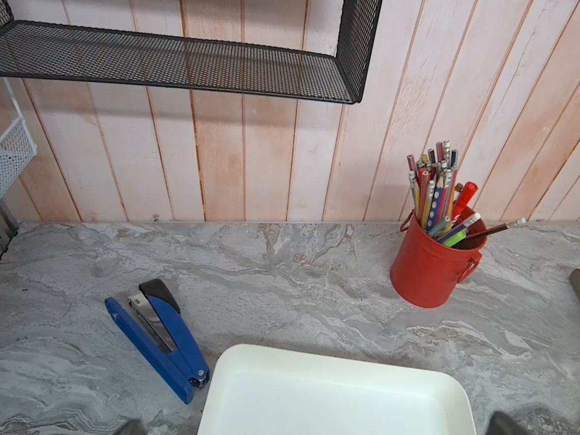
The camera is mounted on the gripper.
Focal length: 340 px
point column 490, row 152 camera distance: 539 millimeters.
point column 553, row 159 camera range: 555 millimeters.
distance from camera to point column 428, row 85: 469 millimeters.
